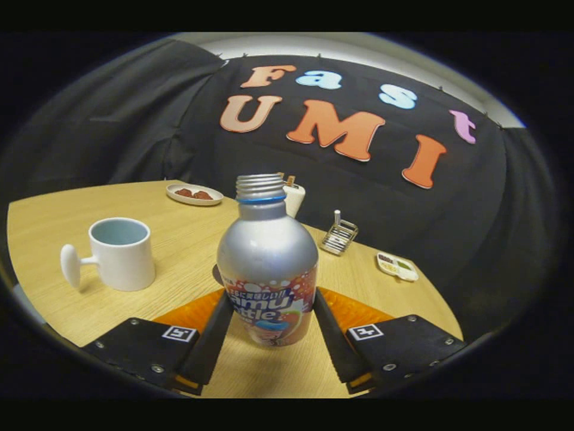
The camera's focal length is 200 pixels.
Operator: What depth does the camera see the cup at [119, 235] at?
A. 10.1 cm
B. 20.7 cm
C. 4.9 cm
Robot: B
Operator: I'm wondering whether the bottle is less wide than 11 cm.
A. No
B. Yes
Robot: B
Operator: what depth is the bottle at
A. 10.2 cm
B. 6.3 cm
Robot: A
